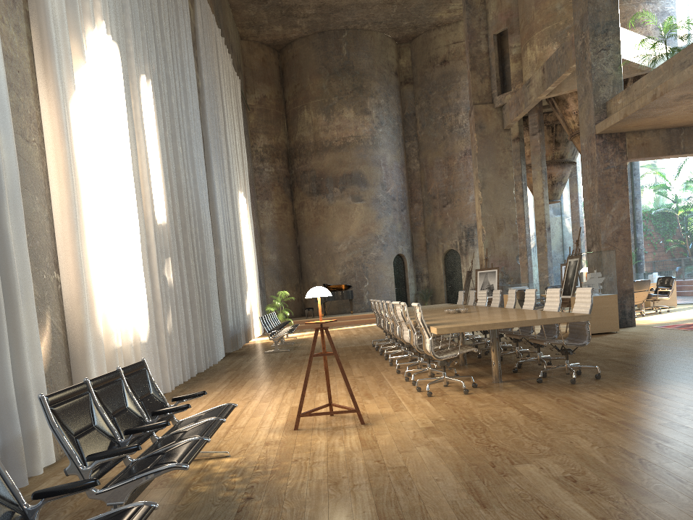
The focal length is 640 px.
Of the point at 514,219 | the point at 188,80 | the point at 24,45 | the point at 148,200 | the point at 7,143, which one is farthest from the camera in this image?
the point at 514,219

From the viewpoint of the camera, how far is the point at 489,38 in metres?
20.1

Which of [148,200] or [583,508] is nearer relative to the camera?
[583,508]

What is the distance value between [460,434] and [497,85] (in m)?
16.7

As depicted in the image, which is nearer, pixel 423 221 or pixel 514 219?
pixel 514 219

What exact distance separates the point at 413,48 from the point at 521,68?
10.1 meters

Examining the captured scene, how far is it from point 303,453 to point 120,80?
544 cm

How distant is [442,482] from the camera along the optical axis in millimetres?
3741

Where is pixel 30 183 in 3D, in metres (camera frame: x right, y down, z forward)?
(-2.68, -0.64, 5.52)

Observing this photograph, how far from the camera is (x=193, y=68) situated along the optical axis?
13.5 metres

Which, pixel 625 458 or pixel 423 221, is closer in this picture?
pixel 625 458

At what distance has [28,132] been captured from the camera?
222 inches

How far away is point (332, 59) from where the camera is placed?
26.5 meters

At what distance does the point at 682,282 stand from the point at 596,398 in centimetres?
3152

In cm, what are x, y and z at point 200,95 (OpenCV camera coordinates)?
(-331, -369, 1502)

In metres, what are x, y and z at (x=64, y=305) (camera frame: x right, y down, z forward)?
(-2.59, 0.42, 5.83)

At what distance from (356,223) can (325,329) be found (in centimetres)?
2047

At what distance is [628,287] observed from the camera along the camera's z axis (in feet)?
42.1

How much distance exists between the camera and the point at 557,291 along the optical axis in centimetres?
796

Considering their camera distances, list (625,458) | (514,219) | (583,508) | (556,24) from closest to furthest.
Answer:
(583,508) → (625,458) → (556,24) → (514,219)

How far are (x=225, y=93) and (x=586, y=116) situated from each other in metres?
9.66

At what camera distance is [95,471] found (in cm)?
320

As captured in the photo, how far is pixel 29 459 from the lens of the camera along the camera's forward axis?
447 centimetres
